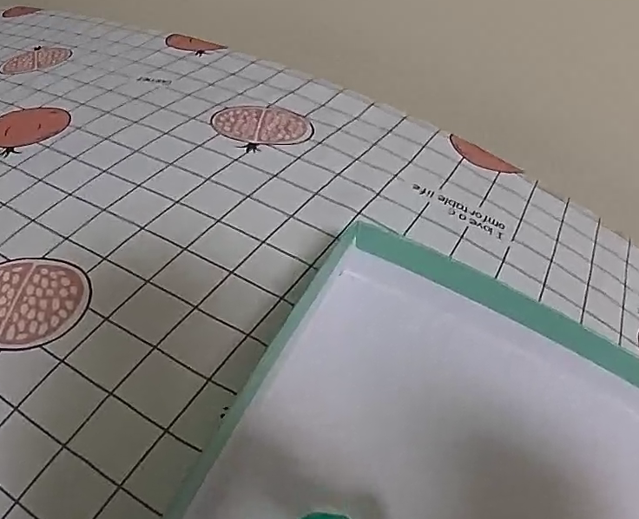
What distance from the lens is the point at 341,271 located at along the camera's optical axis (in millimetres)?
281

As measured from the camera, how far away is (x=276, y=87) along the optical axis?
45.8 cm

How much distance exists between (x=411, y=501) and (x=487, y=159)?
1.059ft

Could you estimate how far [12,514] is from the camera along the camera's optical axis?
0.532ft

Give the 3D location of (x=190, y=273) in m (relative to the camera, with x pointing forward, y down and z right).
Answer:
(0.271, 0.006, -0.066)

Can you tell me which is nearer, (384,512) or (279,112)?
(384,512)

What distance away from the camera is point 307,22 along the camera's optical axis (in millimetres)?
498

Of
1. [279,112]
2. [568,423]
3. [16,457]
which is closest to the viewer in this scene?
[16,457]

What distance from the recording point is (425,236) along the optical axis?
1.077 feet

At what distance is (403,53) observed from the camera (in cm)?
47.0

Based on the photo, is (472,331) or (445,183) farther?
(445,183)

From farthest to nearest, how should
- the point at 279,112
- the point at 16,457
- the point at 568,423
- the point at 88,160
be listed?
the point at 279,112
the point at 88,160
the point at 568,423
the point at 16,457

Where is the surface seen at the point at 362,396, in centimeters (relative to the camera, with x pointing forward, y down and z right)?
(22.5, 5.9, 1.9)

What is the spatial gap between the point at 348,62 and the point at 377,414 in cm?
38.5

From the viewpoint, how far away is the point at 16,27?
1.797ft

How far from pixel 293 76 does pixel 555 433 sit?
38.4 centimetres

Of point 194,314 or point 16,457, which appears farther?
point 194,314

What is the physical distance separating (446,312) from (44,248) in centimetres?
22.2

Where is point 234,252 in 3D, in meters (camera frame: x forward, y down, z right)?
(0.287, -0.005, -0.045)

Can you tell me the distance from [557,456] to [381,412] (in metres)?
0.090

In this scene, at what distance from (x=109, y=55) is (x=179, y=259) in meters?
0.324

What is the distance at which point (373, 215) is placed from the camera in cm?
33.5

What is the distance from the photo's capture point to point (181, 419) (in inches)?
8.17
